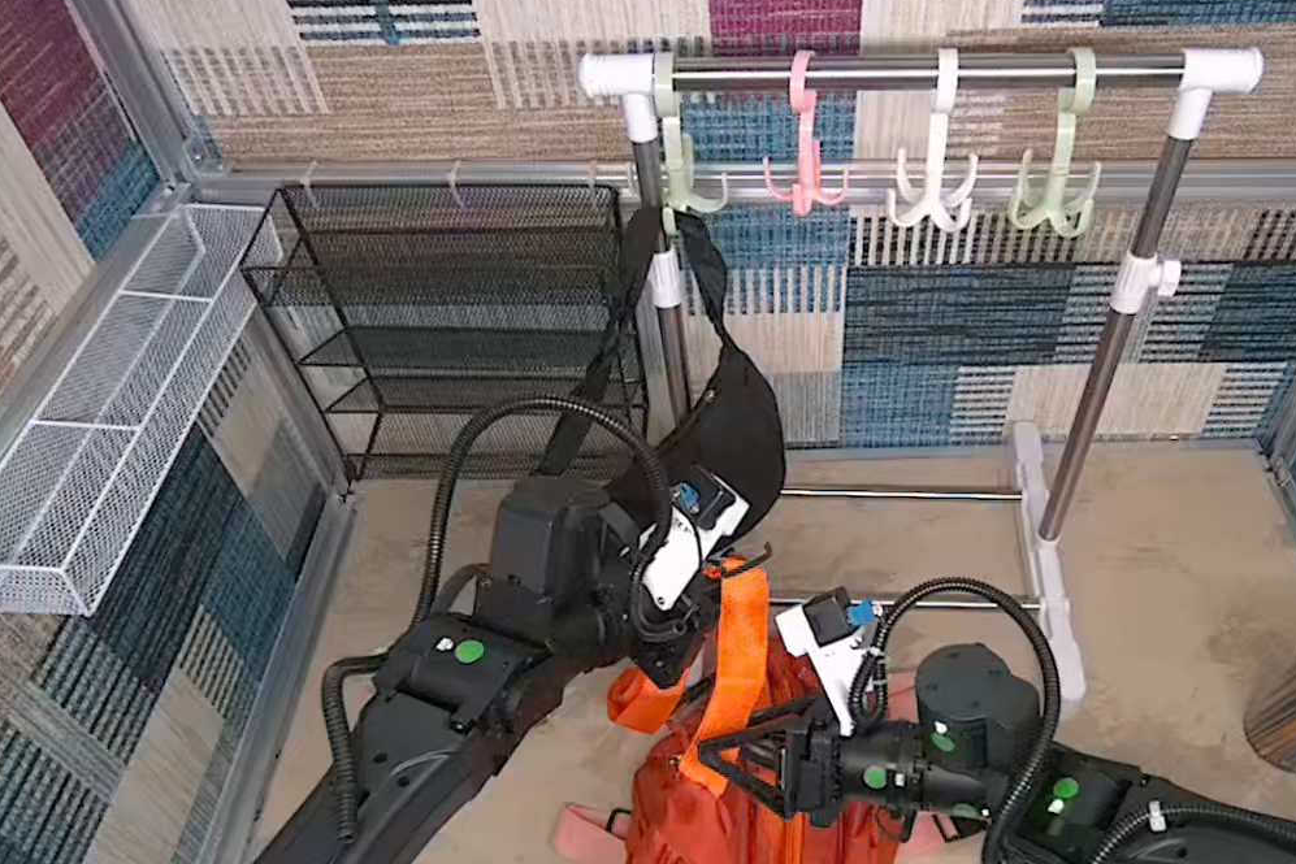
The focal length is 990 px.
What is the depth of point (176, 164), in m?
0.920
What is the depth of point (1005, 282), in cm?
108.9
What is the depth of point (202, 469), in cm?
98.8
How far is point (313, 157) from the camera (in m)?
0.949
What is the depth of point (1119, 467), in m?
1.218
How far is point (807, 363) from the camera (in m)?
1.166
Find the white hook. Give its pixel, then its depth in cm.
(956, 200), 77.9 cm
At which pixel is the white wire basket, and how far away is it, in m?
(178, 287), 0.907 m
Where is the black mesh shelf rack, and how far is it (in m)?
(393, 312), 1.105 m
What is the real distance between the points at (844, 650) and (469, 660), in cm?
24.3
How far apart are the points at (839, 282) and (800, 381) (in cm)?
14.2
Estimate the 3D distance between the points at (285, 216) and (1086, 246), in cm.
80.8
